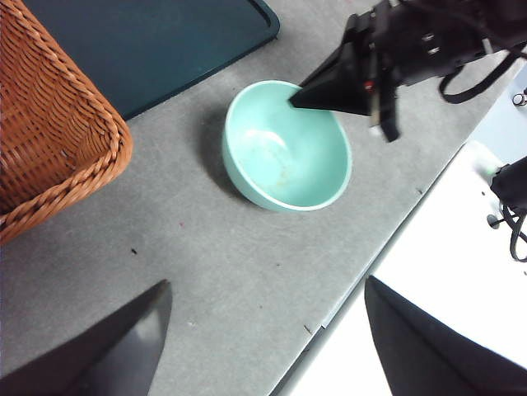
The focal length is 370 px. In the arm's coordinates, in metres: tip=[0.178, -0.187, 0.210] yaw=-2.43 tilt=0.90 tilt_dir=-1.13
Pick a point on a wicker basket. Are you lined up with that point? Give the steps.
Wicker basket: pixel (67, 142)
Where the gripper would land, going straight down: (191, 352)
Error right in the image ~ -0.114 m
Error up in the image ~ 0.147 m
Image right, in the arm's axes = (cos(yaw), sin(yaw)) = (cos(-2.43), sin(-2.43)) = (-0.757, -0.653)
Image up, in the arm's axes = (-sin(yaw), cos(yaw)) = (0.653, -0.757)
Move = error right * image right + error up * image up = -0.114 * (-0.757, -0.653) + 0.147 * (0.653, -0.757) = (0.182, -0.037) m
Goal = tip + move = (0.178, -0.187) + (0.182, -0.037) = (0.360, -0.224) m
Length of the move = sqrt(0.182**2 + (-0.037)**2) = 0.186 m
Lined up (within 0.02 m)? 0.186 >= 0.02, so no
